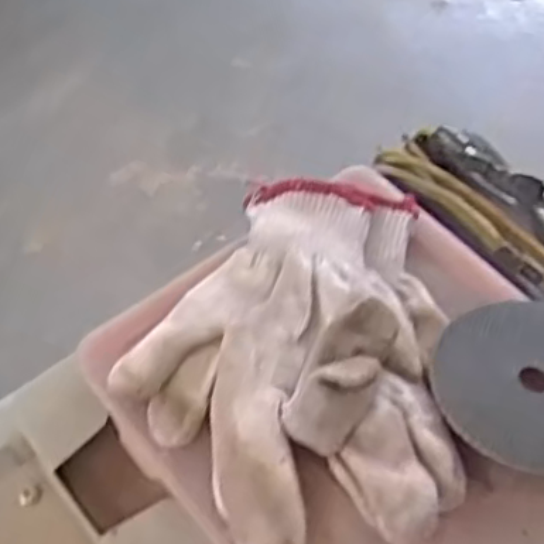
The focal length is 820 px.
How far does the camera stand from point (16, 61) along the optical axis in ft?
6.348

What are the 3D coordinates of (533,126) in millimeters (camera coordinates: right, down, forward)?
(612, -341, 1902)

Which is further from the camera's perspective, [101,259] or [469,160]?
[101,259]

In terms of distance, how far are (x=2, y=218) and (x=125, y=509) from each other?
1447 mm

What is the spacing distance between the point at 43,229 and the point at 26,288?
0.435 feet

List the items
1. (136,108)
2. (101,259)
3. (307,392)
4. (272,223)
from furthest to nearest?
(136,108) > (101,259) > (272,223) > (307,392)

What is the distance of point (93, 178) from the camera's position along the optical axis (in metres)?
1.934

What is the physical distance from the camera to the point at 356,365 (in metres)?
0.392

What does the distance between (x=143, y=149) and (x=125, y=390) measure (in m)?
1.611

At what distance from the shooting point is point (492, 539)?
38.0cm

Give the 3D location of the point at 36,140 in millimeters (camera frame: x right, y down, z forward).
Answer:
(-546, -304, 1911)

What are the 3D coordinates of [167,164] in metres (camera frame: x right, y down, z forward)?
(-0.251, -0.258, 1.977)

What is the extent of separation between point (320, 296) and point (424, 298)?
0.065 m

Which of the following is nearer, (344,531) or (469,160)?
(344,531)

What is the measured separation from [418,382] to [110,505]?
180 millimetres

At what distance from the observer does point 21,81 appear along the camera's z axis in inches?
75.39

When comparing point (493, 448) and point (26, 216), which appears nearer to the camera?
point (493, 448)

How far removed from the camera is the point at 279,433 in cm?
38.1

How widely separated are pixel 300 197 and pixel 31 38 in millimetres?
1704

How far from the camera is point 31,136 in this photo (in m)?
1.911

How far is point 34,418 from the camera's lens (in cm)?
44.4

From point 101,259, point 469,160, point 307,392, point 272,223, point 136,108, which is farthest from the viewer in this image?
point 136,108

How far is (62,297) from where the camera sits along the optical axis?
1775 millimetres
